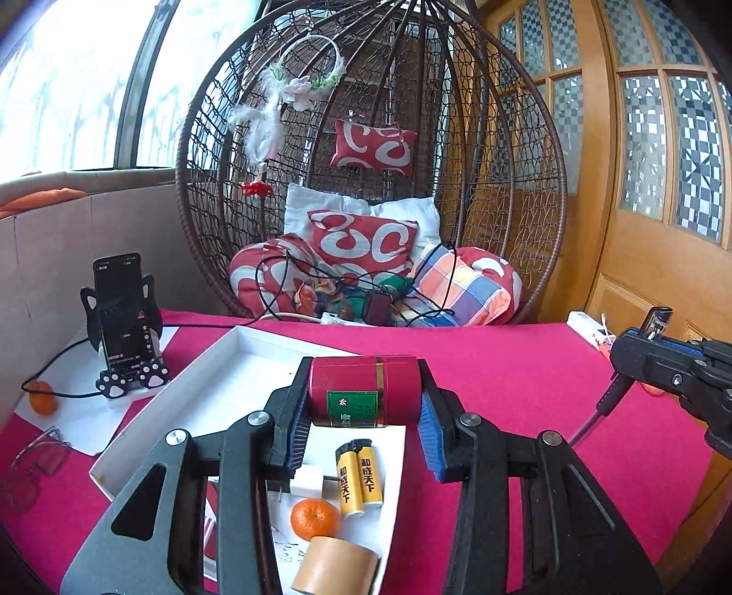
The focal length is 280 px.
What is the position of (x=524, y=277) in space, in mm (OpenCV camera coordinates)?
(455, -62, 698)

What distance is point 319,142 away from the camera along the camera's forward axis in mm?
939

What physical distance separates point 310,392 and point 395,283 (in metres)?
0.722

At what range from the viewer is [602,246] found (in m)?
0.574

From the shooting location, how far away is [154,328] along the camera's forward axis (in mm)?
325

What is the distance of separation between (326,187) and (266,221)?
1.027ft

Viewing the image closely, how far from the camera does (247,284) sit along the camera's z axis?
1.660 feet

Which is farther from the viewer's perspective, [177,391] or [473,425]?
[177,391]

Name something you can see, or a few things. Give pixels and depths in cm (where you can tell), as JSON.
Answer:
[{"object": "tangerine", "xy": [42, 397]}, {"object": "wicker hanging chair", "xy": [562, 175], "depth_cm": 57.3}, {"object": "cat-shaped stand", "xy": [93, 323]}, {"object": "red tea tin", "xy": [365, 389], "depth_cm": 9.6}, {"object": "white tray", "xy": [192, 403], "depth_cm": 27.8}]

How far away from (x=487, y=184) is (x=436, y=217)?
0.233 metres

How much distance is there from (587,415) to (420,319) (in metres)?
0.424

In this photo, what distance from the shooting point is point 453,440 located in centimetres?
7.4

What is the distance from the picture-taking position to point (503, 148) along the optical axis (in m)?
0.788

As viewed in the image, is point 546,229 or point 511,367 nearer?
point 511,367

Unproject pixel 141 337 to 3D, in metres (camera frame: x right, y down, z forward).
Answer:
(-0.279, 0.049, 0.273)

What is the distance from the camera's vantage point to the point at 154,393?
26.9 cm

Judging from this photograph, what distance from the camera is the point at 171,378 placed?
0.308m

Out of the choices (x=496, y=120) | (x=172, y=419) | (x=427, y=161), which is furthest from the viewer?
(x=427, y=161)
